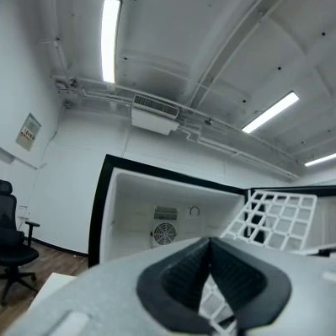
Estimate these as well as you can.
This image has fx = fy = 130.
[request] Compute the depth of the spot at pixel (100, 212) in camera coordinates.
[reply] Approx. 0.7 feet
[request] What's the distance from my viewpoint to the spot at pixel (228, 136)?
[reply] Approx. 9.9 feet
[request] Tell me the distance from the viewpoint to the spot at pixel (188, 94).
[reply] Approx. 7.7 feet
